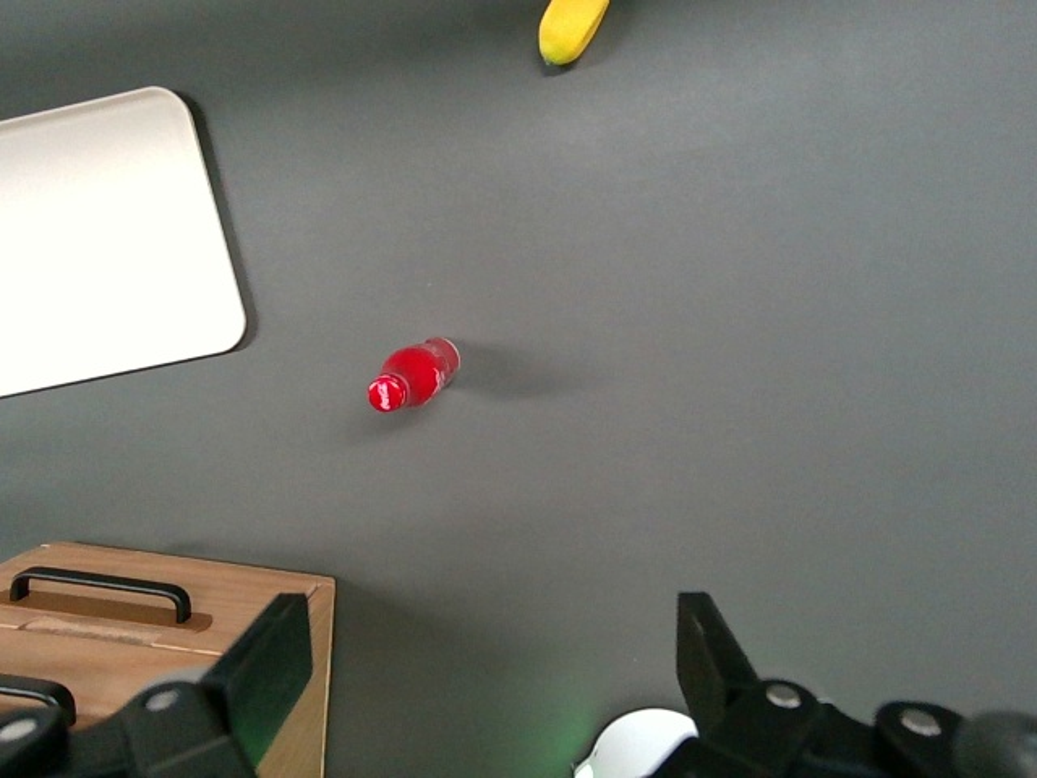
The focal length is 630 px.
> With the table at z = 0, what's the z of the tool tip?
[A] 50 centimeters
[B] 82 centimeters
A
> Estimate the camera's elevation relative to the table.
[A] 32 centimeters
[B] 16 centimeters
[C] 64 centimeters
C
